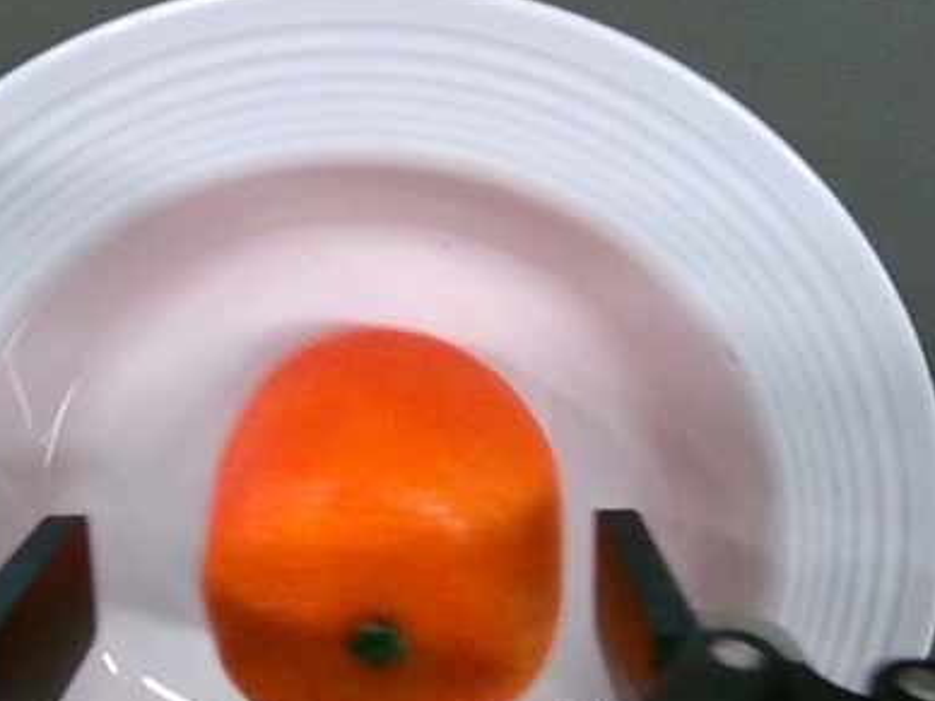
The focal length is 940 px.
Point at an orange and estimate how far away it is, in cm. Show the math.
Pixel: (379, 535)
Opposite edges: (210, 537), (560, 537)
Size in pixels = 560 - 210 = 350 px
Actual size ≈ 5.5 cm
Distance from the camera = focal length · actual size / size in pixels = 940 · 5.5 / 350 = 14.8 cm
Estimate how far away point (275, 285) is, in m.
0.184
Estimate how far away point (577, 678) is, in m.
0.209
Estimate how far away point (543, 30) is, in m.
0.158
